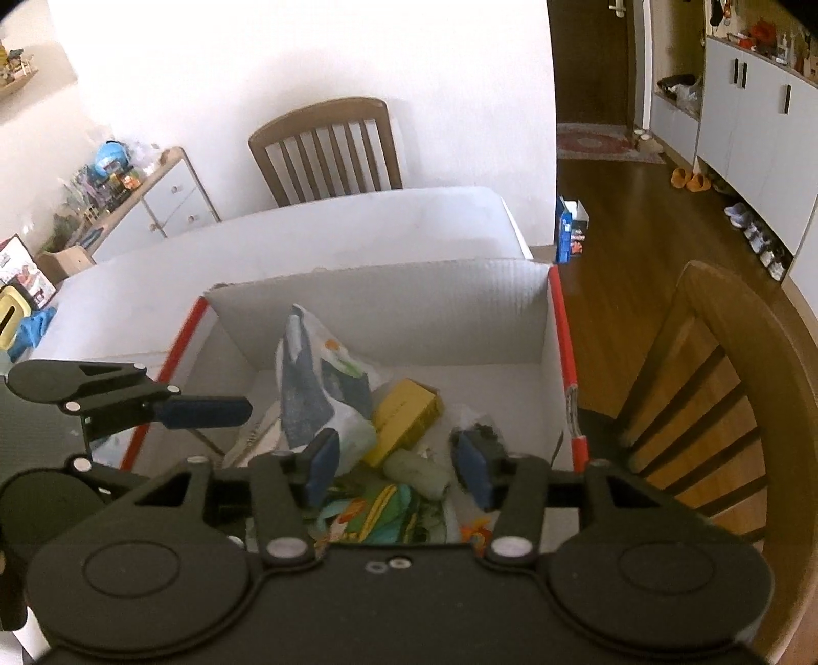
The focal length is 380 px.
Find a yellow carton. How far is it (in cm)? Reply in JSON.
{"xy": [407, 415], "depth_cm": 27.1}
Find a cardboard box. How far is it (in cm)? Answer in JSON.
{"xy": [379, 307], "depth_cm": 28.5}
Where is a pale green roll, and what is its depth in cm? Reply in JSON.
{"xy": [417, 473], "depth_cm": 23.3}
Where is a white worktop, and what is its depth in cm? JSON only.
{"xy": [307, 225], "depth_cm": 53.0}
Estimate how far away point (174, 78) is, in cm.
87.6
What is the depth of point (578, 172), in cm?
188.7
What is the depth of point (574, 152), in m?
2.000
